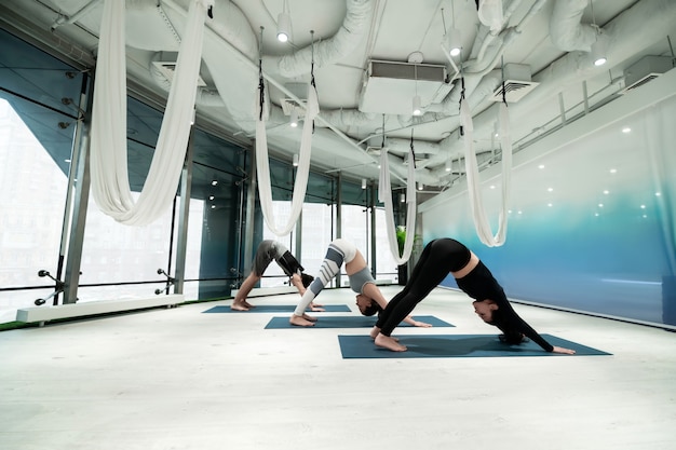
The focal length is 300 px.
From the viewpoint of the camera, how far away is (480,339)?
288 cm

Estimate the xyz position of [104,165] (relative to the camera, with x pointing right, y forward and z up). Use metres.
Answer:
(-1.78, 2.28, 0.45)

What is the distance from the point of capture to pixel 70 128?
4.23 m

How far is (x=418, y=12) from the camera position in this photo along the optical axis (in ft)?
13.0

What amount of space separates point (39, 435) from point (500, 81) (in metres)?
6.34

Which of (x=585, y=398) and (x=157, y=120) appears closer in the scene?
(x=585, y=398)

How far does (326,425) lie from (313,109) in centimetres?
385

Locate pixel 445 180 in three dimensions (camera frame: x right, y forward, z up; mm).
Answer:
(3737, 10430, 1540)

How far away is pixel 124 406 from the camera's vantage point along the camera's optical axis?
146 centimetres

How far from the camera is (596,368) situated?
2070 millimetres

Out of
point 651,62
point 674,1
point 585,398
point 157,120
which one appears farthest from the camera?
point 157,120

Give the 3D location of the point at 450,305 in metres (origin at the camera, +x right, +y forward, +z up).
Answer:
(2.12, 5.64, -1.52)

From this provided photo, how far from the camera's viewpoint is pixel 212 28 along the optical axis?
141 inches

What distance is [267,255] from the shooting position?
182 inches

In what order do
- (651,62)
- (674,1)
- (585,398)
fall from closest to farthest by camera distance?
1. (585,398)
2. (674,1)
3. (651,62)

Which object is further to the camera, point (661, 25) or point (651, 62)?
point (651, 62)

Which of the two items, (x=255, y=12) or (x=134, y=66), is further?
(x=134, y=66)

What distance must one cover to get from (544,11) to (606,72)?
2.10 metres

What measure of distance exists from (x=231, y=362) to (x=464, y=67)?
492 centimetres

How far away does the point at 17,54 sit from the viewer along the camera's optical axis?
3.75 m

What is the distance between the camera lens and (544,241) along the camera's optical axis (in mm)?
5738

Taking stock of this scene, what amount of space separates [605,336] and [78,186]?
6665mm

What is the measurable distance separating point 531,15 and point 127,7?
4.46 m
